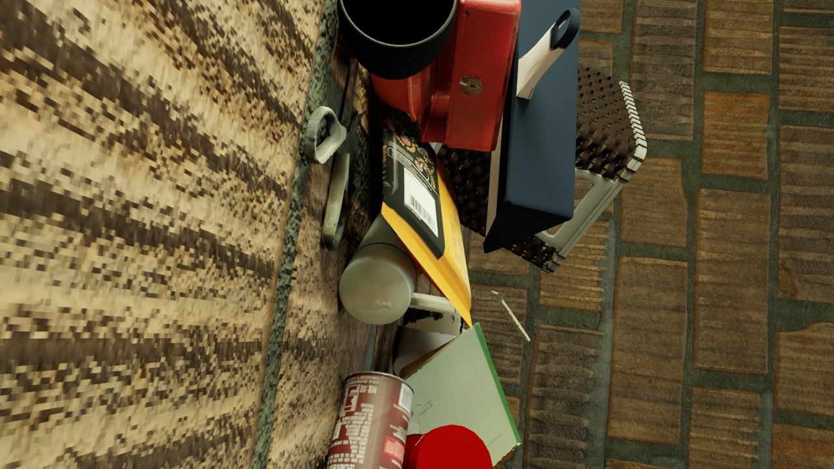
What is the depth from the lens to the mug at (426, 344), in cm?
93.0
